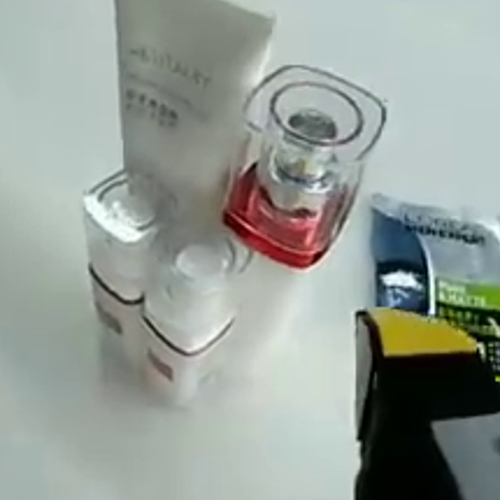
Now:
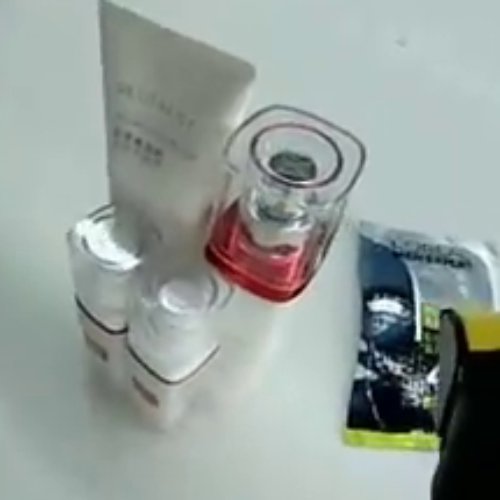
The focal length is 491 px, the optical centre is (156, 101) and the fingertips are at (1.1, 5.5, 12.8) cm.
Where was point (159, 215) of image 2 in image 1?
[174, 179]
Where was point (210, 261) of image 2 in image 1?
[228, 226]
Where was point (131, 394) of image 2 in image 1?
[145, 367]
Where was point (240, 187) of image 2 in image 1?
[260, 147]
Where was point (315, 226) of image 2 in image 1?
[334, 188]
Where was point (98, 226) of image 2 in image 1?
[111, 194]
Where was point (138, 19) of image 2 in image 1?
out of view
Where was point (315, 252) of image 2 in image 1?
[335, 215]
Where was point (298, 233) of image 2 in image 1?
[318, 195]
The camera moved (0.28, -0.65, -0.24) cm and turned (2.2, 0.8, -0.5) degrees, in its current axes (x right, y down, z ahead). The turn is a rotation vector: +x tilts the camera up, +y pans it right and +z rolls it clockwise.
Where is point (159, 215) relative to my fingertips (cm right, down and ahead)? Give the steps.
In image 1: (174, 179)
Lens distortion: too large to triangulate
Depth by eye ≈ 17.7 cm
Right of the camera = (x - centre x) × depth / focal length = (159 - 156) × 17.7 / 491 = 0.1 cm
Down from the camera = (y - centre y) × depth / focal length = (215 - 101) × 17.7 / 491 = 4.1 cm
Offset = (right, down, depth) - fingertips = (0.1, 4.1, 17.7) - (1.1, 5.5, 12.8) = (-1.0, -1.4, 4.9) cm
If I closed now, would that point be between the fingertips? no
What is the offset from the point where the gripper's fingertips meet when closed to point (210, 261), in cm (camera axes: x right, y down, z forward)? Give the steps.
In image 1: (228, 226)
Lens distortion: too large to triangulate
Depth by eye ≈ 15.6 cm
Right of the camera ≈ 1.8 cm
Down from the camera ≈ 5.3 cm
Offset = (right, down, depth) - fingertips = (1.8, 5.3, 15.6) - (1.1, 5.5, 12.8) = (0.7, -0.2, 2.8) cm
If I closed now, would that point be between the fingertips? no
